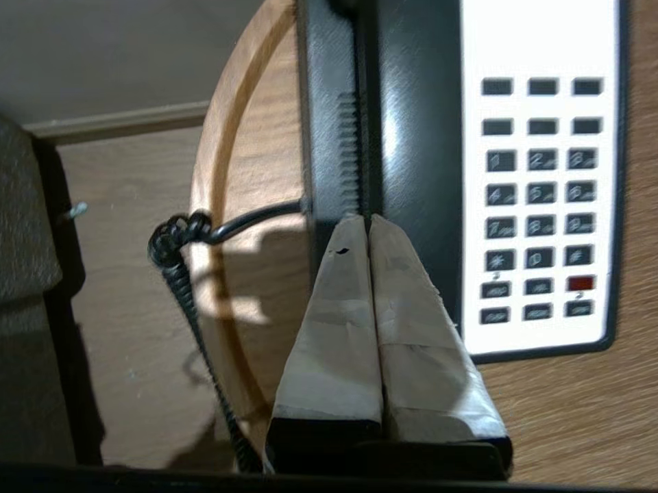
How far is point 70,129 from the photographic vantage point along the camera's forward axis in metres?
0.742

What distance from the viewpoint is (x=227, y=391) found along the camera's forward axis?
215 mm

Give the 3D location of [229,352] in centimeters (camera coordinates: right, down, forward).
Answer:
(-4.9, 5.3, 21.8)

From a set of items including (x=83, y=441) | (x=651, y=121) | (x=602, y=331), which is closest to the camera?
(x=602, y=331)

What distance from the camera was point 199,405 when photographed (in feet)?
2.618

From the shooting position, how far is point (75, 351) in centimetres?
77.5

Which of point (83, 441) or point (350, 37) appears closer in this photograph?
point (350, 37)

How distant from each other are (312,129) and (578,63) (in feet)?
0.404

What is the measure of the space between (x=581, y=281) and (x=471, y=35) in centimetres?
12.4

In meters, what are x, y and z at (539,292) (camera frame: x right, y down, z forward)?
(0.100, 0.022, 0.207)

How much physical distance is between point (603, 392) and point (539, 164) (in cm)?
14.5

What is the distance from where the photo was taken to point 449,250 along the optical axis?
199 mm

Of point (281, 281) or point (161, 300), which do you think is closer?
point (281, 281)

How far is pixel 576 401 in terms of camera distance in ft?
0.811

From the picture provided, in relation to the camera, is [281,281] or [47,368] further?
[47,368]

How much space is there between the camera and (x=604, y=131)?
20.1cm

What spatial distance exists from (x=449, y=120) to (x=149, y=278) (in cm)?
72.4

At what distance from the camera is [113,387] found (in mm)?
780

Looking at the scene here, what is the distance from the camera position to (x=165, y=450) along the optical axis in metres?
0.794

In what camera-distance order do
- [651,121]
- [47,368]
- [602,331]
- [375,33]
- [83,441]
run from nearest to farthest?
[375,33] < [602,331] < [651,121] < [47,368] < [83,441]

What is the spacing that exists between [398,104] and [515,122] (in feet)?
0.176

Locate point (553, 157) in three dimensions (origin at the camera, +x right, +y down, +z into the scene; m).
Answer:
(0.102, -0.040, 0.200)

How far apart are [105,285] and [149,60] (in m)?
0.411
